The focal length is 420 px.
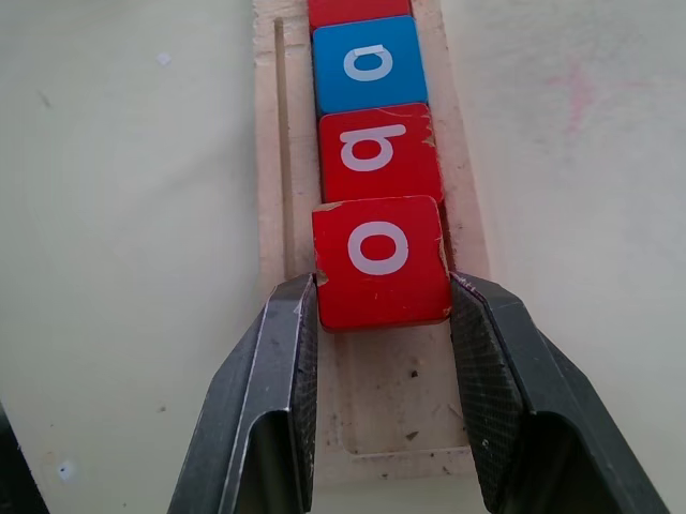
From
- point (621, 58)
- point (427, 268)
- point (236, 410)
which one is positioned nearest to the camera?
point (236, 410)

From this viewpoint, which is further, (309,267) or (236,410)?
(309,267)

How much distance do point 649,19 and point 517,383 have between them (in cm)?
13.7

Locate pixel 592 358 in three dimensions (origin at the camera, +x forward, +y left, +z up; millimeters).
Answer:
(105, -64, -26)

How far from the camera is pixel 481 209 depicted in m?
0.118

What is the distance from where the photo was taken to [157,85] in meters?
0.142

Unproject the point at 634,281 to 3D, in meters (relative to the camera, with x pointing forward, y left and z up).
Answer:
(0.109, -0.077, -0.006)

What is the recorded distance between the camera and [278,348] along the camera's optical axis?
0.226ft

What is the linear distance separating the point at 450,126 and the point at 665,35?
77 mm

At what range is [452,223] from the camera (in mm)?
114

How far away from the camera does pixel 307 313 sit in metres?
0.081

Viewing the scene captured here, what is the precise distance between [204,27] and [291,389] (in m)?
0.135

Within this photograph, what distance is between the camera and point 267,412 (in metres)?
0.060

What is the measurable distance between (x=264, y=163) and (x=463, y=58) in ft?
0.233

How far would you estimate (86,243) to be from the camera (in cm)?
13.1

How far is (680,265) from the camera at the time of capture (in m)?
0.109

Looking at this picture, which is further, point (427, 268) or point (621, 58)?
point (621, 58)

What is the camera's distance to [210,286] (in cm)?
12.1

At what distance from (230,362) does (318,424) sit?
0.148ft

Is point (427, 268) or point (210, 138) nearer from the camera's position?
point (427, 268)

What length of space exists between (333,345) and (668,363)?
0.271ft

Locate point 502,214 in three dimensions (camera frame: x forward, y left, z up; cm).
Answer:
(11.8, -4.6, 1.2)

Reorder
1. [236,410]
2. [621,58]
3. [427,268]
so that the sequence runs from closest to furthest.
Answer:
[236,410]
[427,268]
[621,58]
